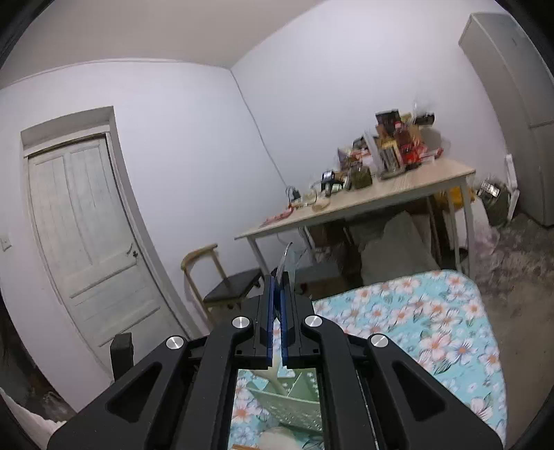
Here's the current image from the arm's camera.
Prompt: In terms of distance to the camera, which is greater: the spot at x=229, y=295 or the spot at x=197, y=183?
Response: The spot at x=197, y=183

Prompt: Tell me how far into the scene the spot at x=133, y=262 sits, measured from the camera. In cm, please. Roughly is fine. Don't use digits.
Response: One hundred thirty-eight centimetres

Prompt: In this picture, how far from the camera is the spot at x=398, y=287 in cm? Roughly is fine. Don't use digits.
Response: Forty-eight centimetres

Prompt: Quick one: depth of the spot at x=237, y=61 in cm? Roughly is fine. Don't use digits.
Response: Two hundred nineteen centimetres

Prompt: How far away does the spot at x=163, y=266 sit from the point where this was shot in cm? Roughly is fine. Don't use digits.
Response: One hundred thirty-two centimetres

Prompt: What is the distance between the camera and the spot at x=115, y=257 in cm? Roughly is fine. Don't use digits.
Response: One hundred twenty-seven centimetres

